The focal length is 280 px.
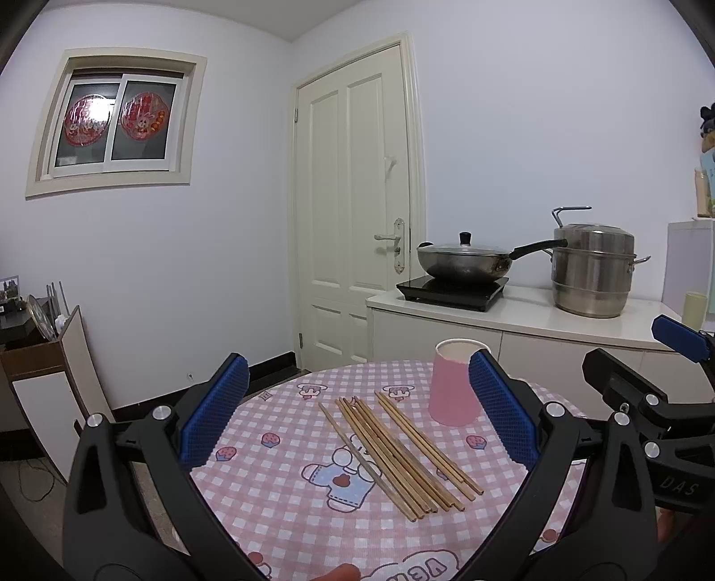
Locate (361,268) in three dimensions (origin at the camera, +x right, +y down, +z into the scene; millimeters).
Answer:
(9, -39, 1441)

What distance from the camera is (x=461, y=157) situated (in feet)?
3.378

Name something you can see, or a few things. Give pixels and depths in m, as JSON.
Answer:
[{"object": "wooden chopsticks", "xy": [398, 452], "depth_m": 0.291}]

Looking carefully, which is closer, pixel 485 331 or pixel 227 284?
pixel 485 331

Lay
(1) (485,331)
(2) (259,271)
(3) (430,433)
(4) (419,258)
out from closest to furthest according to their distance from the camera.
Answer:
1. (3) (430,433)
2. (1) (485,331)
3. (4) (419,258)
4. (2) (259,271)

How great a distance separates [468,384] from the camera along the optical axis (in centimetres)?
32.1

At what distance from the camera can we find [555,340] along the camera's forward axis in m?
0.488

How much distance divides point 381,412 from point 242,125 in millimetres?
1738

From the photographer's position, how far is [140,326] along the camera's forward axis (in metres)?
1.099

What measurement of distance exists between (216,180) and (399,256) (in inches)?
43.81

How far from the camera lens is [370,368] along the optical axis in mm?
526

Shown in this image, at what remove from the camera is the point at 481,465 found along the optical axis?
25.0 cm

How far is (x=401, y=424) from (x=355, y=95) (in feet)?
5.113

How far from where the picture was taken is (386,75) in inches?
45.99

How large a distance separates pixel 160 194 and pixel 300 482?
1490 mm

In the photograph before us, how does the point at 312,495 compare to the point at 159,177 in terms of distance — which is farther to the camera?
the point at 159,177

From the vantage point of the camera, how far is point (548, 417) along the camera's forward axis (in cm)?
6.1

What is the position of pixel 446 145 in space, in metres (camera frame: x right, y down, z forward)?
(0.374, -0.565, 1.062)
